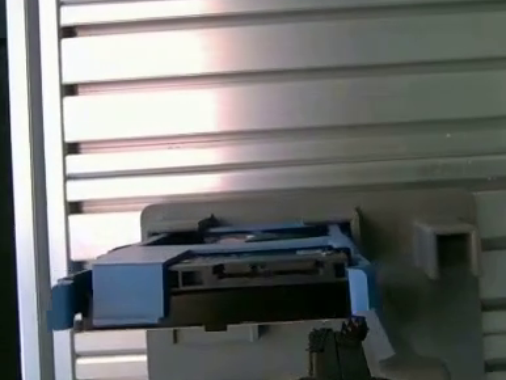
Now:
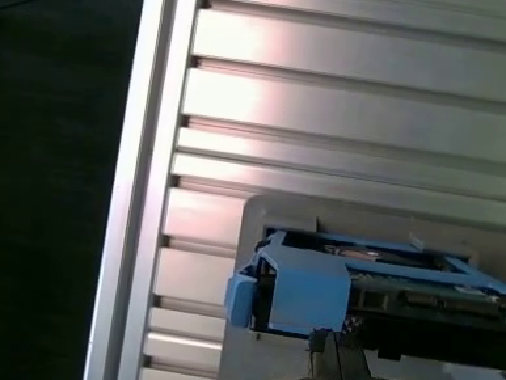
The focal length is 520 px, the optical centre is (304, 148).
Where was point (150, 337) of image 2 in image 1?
[79, 362]
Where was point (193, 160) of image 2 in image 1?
[87, 184]
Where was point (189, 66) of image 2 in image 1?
[64, 95]
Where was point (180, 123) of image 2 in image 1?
[66, 152]
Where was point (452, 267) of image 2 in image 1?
[325, 233]
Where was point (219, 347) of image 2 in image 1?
[145, 358]
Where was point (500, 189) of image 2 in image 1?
[384, 149]
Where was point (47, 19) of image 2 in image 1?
out of view
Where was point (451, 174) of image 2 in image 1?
[334, 145]
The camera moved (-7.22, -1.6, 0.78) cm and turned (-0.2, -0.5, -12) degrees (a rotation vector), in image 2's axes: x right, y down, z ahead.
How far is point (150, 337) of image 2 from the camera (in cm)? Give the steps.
Same point in image 1: (79, 362)
Lens distortion: small
Corrected for the turn = (79, 362) rotated by (0.2, 0.5, 12) degrees = (46, 308)
Parallax in x = 46 - 150 = -104 px
Pixels from centre = 46 - 304 = -258 px
Depth = (focal length * move right - pixels from centre * move ahead) / parallax = (520 * (-7.22) - (-258) * 0.78) / (-104) = (-3754.4 - (-201.24)) / (-104) = -3553.16 / (-104) = 34.2 cm
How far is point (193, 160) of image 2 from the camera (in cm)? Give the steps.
Same point in image 1: (87, 184)
Lens distortion: small
Corrected for the turn = (87, 184) rotated by (0.2, 0.5, 12) degrees = (90, 137)
Parallax in x = 90 - 193 = -103 px
Pixels from centre = 90 - 304 = -214 px
Depth = (focal length * move right - pixels from centre * move ahead) / parallax = (520 * (-7.22) - (-214) * 0.78) / (-103) = (-3754.4 - (-166.92)) / (-103) = -3587.48 / (-103) = 34.8 cm
